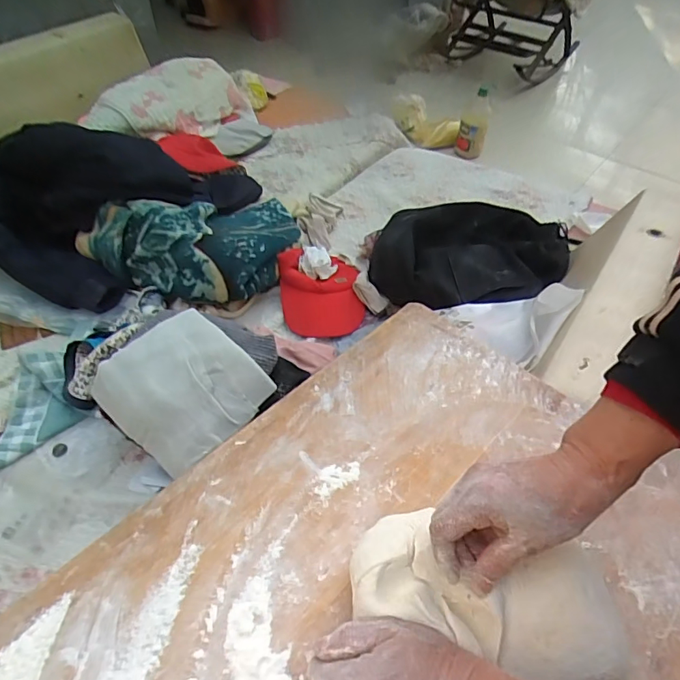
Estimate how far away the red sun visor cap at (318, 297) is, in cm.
103.4
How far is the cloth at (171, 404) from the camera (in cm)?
71.6
